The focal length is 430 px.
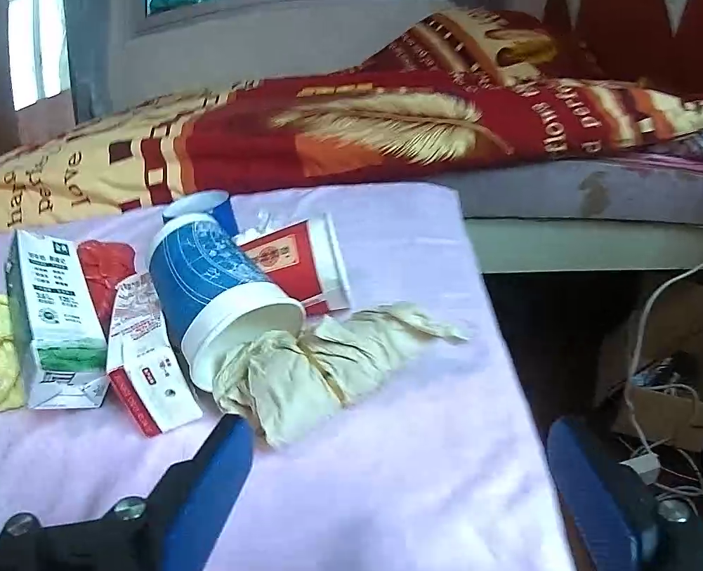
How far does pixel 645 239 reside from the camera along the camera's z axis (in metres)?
0.63

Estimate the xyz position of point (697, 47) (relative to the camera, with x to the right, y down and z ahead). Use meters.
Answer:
(0.784, -0.581, 0.646)

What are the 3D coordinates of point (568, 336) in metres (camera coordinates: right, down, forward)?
(0.502, 0.117, 0.907)

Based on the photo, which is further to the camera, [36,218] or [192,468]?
[36,218]

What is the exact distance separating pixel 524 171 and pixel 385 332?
1.547 feet

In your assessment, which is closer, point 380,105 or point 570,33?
point 380,105

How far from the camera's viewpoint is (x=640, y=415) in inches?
23.48

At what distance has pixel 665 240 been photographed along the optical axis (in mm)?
626

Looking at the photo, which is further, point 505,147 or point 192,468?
point 505,147

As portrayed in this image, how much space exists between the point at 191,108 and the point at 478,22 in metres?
1.02

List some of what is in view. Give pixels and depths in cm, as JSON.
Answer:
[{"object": "bed", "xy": [605, 190], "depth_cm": 58.1}, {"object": "red scalloped headboard", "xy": [631, 6], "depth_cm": 88.2}, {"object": "feather-print quilt", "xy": [381, 128], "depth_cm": 56.0}]

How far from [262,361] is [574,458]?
15.4 cm

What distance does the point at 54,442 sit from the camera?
20.5 centimetres

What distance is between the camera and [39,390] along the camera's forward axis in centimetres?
19.0

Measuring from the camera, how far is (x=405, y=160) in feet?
1.80

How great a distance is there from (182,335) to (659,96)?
0.80 meters

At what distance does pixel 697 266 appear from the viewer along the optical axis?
2.136ft

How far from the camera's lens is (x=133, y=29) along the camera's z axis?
1704 mm
